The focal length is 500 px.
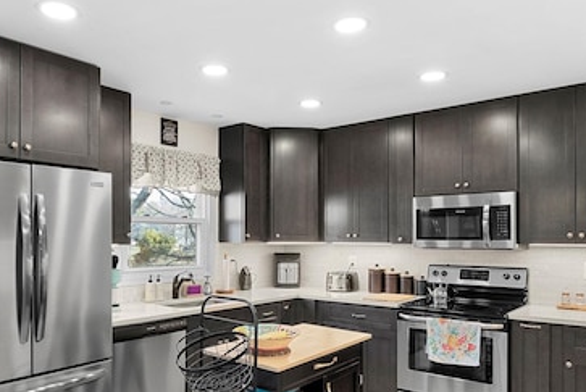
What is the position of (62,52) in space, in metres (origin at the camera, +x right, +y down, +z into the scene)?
(-1.31, -0.81, 2.82)

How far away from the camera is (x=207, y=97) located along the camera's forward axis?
12.5 feet

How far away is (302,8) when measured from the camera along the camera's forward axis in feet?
7.97

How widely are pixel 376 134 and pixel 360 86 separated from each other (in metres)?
1.07

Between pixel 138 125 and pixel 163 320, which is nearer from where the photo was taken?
pixel 163 320

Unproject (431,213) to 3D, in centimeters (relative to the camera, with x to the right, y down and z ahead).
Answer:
(115, 16, 426)

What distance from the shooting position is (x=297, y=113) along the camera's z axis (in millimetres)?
4375

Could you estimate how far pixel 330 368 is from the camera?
2.54 metres

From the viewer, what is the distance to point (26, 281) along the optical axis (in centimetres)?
242

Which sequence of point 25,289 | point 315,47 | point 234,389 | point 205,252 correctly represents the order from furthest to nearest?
point 205,252 > point 315,47 > point 25,289 > point 234,389

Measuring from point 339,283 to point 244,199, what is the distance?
125 cm

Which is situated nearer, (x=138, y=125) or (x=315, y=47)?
(x=315, y=47)

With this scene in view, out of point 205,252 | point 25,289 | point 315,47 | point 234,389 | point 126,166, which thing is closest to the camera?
point 234,389

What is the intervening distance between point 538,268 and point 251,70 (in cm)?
270

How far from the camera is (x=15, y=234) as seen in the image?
7.91 ft

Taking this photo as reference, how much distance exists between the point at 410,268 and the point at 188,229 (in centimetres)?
209

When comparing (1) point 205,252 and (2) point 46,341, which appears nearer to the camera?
(2) point 46,341

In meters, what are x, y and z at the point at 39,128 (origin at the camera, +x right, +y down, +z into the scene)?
(-1.39, -0.37, 2.68)

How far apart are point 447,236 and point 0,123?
3296 mm

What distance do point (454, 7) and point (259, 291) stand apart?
3102mm

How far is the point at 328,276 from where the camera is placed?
4.89 m

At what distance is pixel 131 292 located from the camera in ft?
12.7

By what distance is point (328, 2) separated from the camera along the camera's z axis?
237 centimetres
